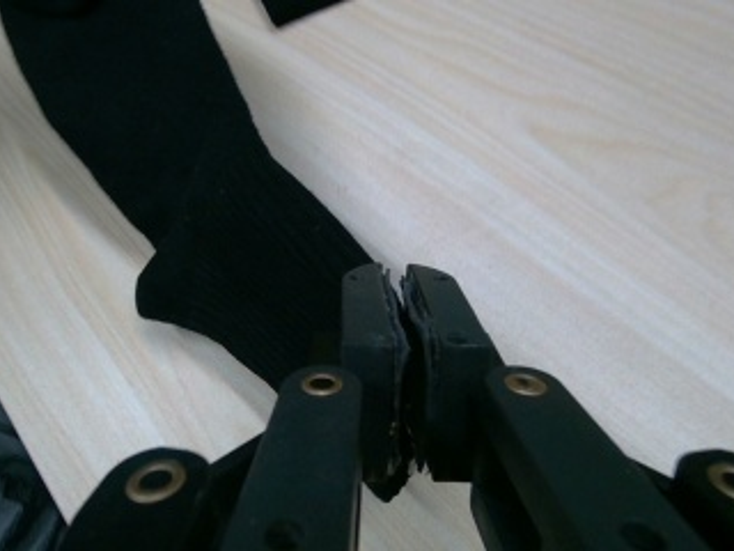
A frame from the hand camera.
**Question:** Estimate how far from the lens the spot at pixel (40, 148) is. In cm, please. Round it. Format: JSON
**Answer:** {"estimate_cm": 25}

**Question:** The spot at pixel (542, 366) is how far from the camera, in cm? Round it. Format: JSON
**Answer:** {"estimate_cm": 18}

**Question:** Pick the farther one: the spot at pixel (12, 177) or the spot at pixel (361, 239). Format: JSON
**Answer:** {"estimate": "spot at pixel (12, 177)"}

**Question:** I want to know how far the spot at pixel (703, 109) is from the camera. In cm, please. Round it. Format: JSON
**Answer:** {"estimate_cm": 22}

**Question:** Depth ordering question: the spot at pixel (521, 524) in front of the spot at pixel (638, 228) relative to the camera? Format: JSON
**Answer:** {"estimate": true}

**Question:** Measure the spot at pixel (542, 366) to the spot at pixel (12, 177), straight line. In cm, please. Round it. Format: JSON
**Answer:** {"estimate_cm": 27}

